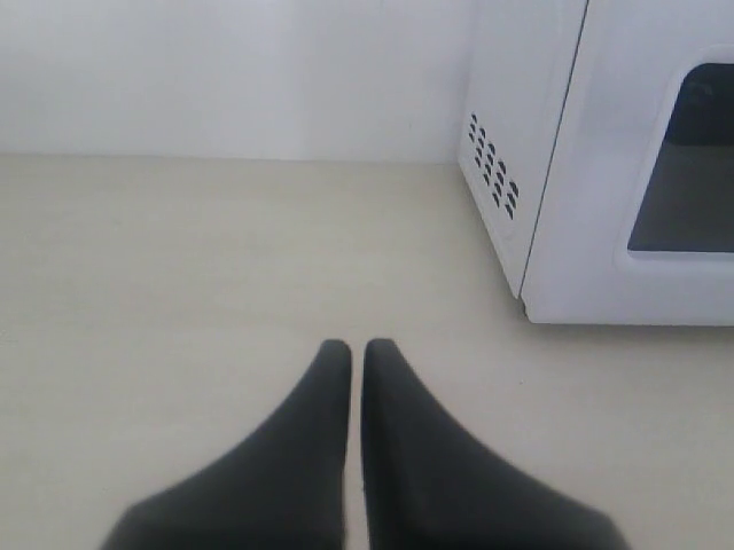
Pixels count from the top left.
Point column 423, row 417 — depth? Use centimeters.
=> ~8.4 cm.
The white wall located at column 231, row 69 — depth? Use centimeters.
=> ~60.8 cm.
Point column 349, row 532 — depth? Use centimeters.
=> ~5.1 cm.
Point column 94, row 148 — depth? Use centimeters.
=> ~65.5 cm.
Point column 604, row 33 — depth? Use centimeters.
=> ~30.2 cm.
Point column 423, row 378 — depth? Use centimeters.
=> ~37.8 cm.
